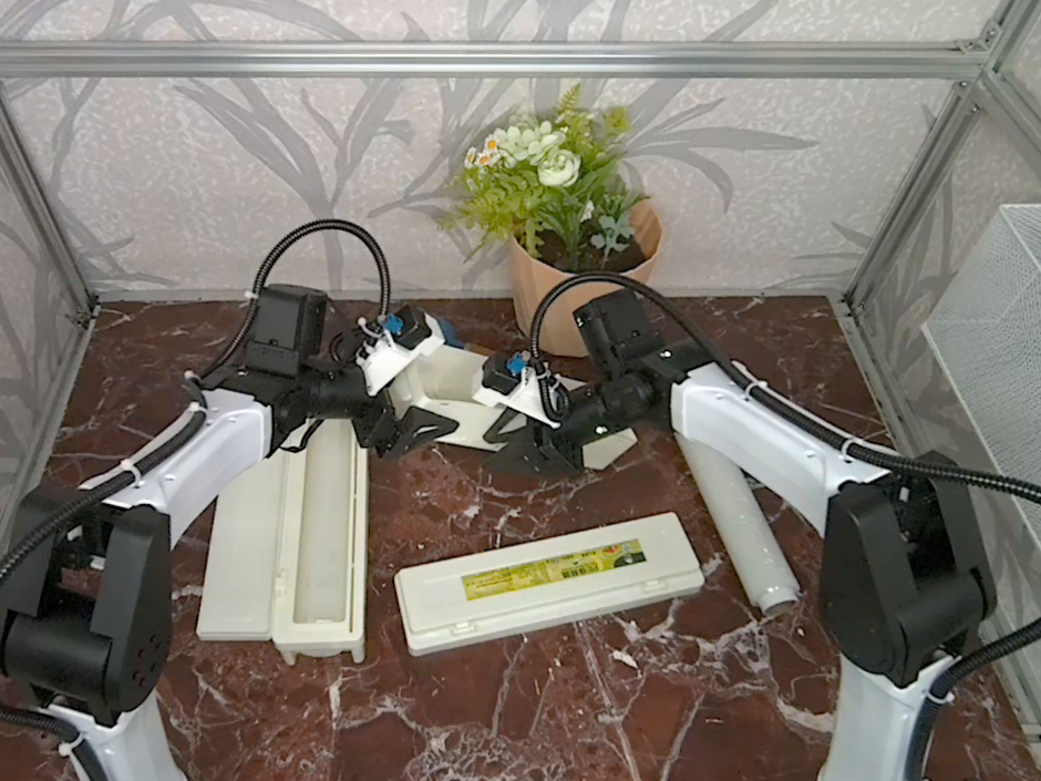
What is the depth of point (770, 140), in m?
1.076
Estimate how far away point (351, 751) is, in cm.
83.0
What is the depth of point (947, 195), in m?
1.075
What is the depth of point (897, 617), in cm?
51.5
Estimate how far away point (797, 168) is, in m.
1.113
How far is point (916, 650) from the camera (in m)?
0.517
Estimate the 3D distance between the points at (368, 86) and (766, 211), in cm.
58.9
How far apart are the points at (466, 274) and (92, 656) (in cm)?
86.2
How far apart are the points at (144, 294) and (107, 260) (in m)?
0.072
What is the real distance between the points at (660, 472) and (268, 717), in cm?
54.9
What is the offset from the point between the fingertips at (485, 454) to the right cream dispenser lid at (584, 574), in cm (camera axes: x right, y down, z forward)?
11.3, 13.8, 3.6
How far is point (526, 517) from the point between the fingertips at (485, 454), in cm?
15.9
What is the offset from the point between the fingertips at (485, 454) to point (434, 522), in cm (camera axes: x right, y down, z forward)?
-5.5, 9.5, 11.7
